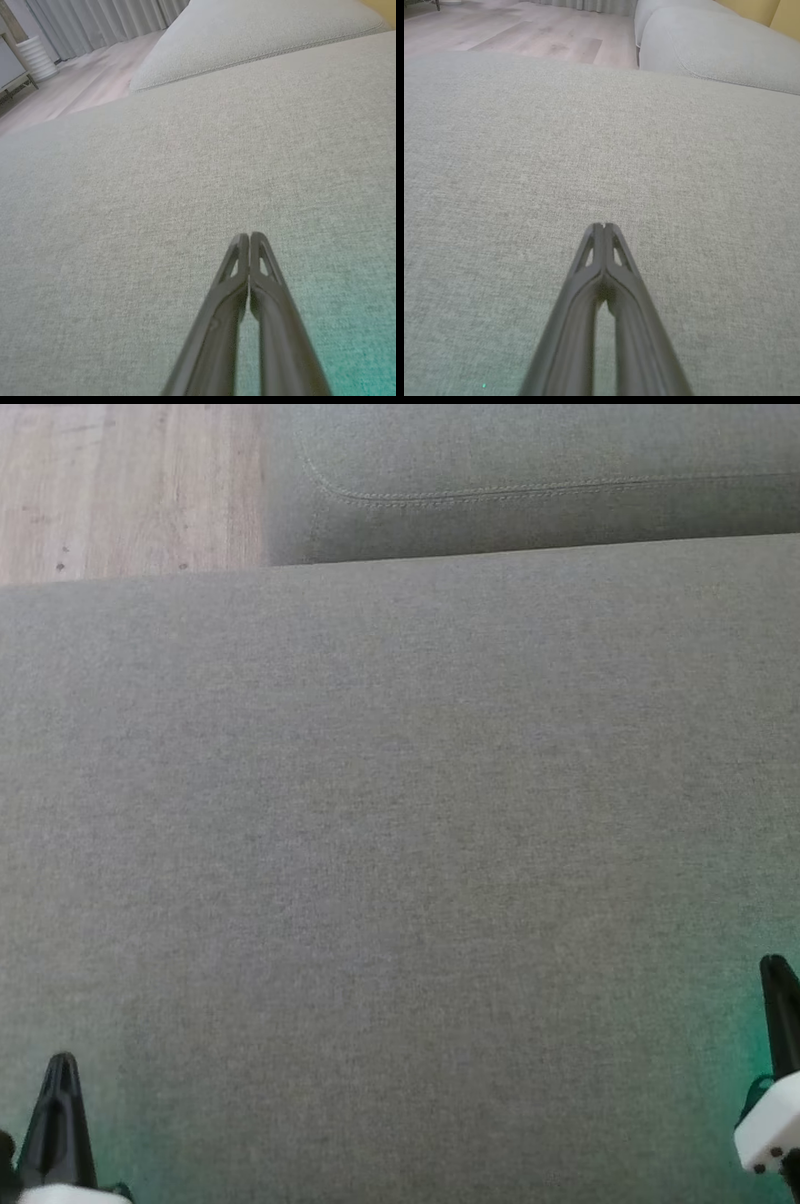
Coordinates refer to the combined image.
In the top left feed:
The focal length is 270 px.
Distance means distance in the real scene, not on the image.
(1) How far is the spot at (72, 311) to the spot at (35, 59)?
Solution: I get 347.7 centimeters.
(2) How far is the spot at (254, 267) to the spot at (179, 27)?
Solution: I get 89.3 centimeters.
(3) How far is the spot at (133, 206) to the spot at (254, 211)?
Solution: I get 8.3 centimeters.
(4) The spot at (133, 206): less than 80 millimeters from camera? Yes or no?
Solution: no
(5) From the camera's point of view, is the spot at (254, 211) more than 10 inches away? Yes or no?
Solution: no
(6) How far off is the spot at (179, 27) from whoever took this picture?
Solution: 81.8 centimeters or so.
